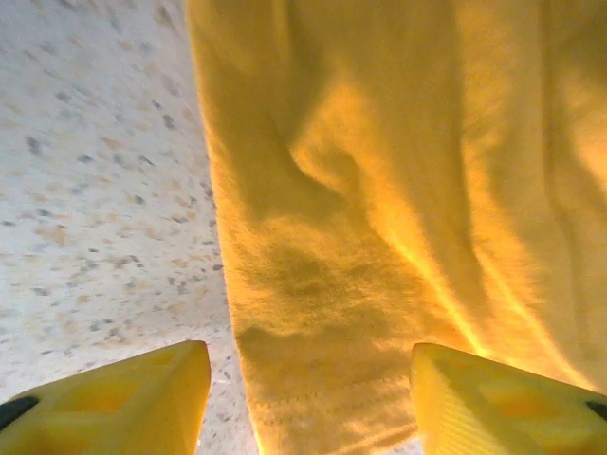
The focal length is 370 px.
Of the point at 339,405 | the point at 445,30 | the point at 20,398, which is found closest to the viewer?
the point at 20,398

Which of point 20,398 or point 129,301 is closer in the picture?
point 20,398

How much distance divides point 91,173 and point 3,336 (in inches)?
2.27

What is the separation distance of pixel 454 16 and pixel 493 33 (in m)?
0.010

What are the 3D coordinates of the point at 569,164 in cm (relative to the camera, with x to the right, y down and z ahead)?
(7.3, -1.7, 10.0)

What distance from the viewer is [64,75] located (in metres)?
0.091

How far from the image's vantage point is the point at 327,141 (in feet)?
0.314

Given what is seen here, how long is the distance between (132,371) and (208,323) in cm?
4.0

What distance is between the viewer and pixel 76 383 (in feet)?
0.225

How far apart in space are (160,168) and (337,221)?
0.050m

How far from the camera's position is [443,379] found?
0.237 feet

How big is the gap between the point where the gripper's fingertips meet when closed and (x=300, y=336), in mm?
19

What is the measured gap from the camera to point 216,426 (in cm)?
12.4

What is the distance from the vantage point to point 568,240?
10.3 cm

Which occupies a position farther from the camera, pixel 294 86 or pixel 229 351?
pixel 229 351

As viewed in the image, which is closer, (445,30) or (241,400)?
(445,30)

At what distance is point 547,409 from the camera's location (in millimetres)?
63

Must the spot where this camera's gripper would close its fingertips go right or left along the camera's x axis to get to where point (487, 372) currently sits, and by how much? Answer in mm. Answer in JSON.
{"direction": "right", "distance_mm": 35}

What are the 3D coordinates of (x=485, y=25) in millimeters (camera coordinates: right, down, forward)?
(45, -49, 89)

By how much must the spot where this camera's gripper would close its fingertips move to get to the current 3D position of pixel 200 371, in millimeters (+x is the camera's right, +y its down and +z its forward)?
(-26, 0, -5)

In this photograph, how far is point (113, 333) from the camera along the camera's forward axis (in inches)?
4.38

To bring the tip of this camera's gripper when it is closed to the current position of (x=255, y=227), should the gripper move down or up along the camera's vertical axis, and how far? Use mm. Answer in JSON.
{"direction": "up", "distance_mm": 34}

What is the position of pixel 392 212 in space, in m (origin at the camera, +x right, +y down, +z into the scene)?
(0.025, -0.004, 0.102)

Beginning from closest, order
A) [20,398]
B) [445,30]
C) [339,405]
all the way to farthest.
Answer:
[20,398] → [445,30] → [339,405]

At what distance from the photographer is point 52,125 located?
0.094 m

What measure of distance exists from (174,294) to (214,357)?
0.025 m

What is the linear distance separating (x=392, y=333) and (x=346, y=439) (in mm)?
38
